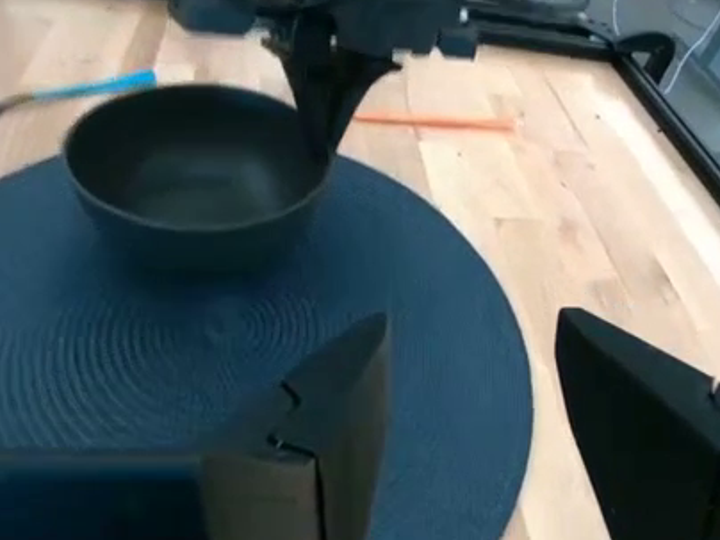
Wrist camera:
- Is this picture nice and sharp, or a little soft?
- It looks a little soft and blurry, with bright light on the right side of the table.
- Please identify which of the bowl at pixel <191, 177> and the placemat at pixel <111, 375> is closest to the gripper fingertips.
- the placemat
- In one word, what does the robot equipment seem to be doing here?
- Grasping
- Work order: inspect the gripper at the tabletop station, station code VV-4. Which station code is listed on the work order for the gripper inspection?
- The station code listed is VV-4.
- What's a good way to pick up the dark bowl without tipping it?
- Grip the rim firmly and keep it level.
